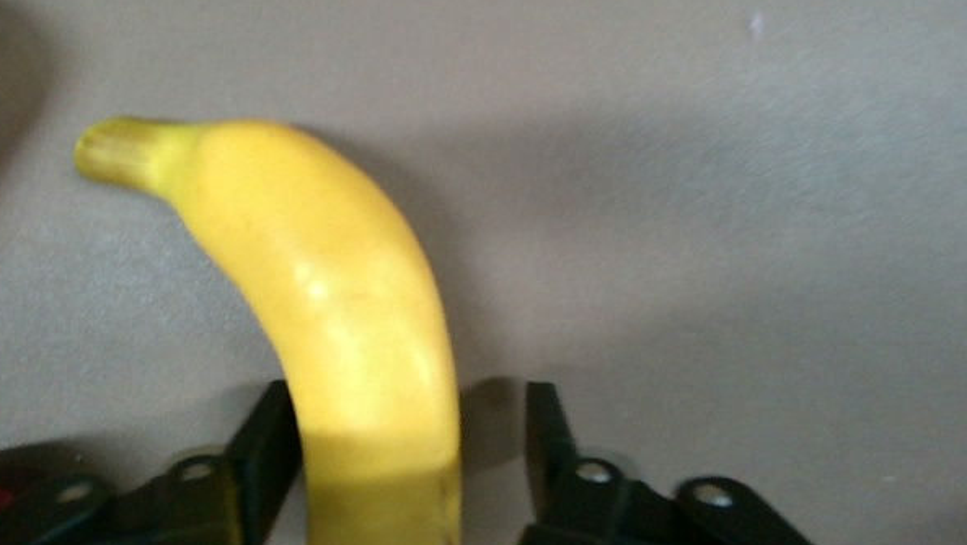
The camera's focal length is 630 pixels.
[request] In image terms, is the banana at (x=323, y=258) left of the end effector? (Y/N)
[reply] Y.
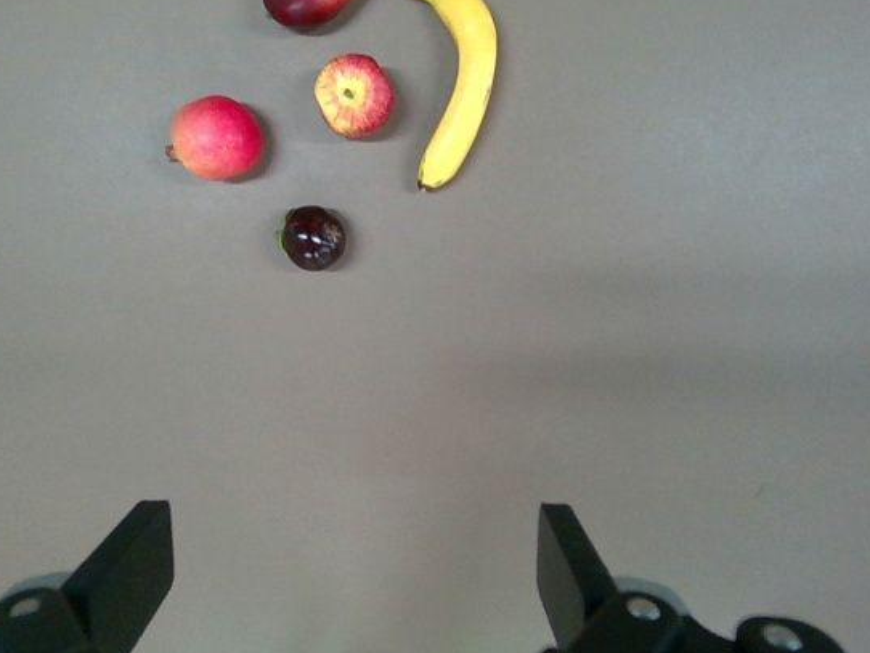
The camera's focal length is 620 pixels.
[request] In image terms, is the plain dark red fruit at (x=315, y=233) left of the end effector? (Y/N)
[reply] Y.
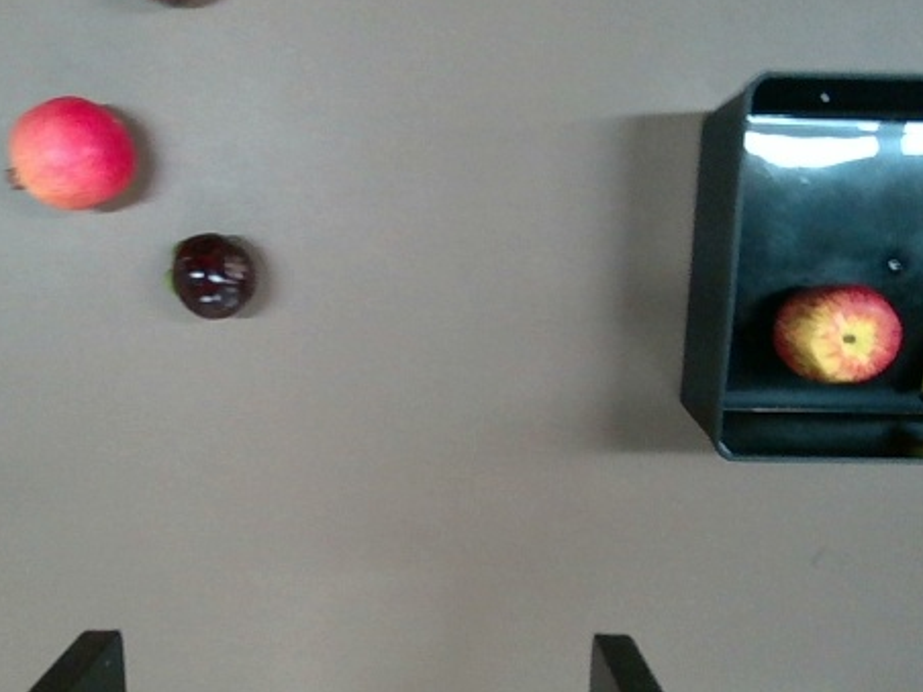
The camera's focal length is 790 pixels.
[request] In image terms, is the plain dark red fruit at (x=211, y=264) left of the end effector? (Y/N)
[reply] Y.
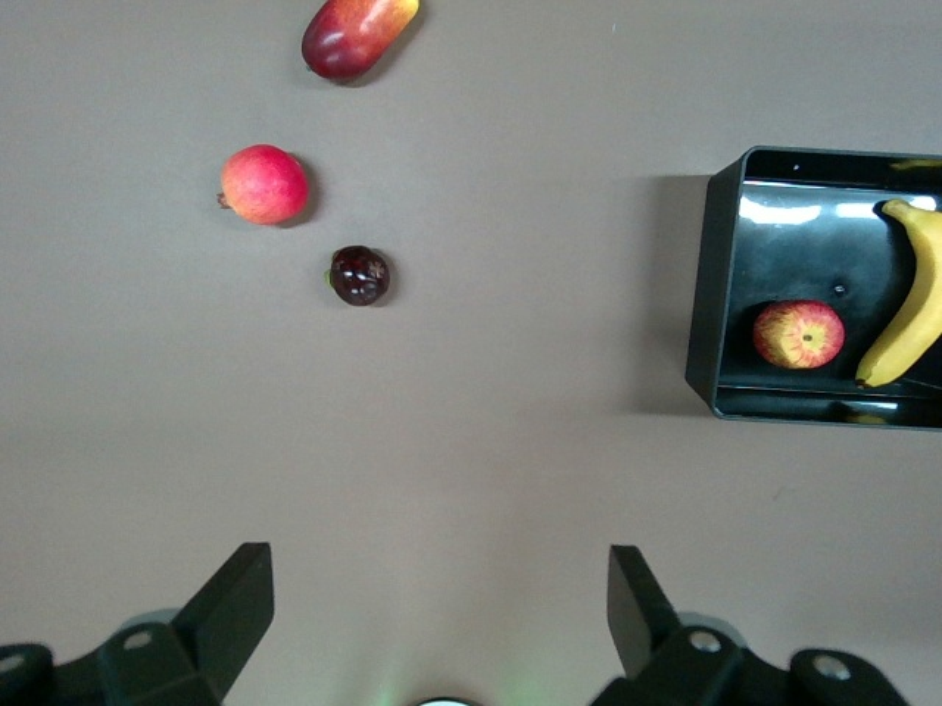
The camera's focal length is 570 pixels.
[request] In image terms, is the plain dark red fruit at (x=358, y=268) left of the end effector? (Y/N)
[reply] Y.
